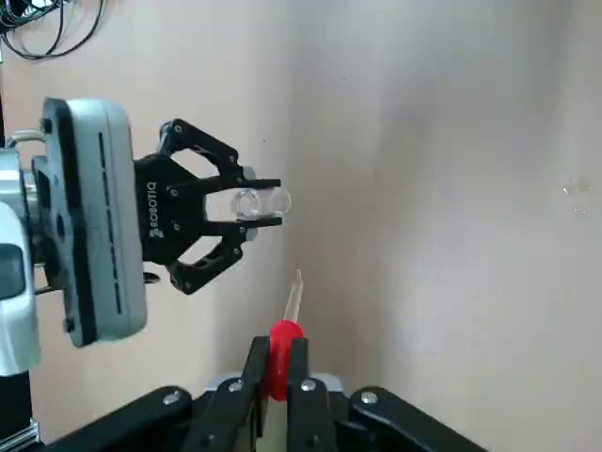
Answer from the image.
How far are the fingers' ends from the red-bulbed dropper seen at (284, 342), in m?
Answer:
0.009 m
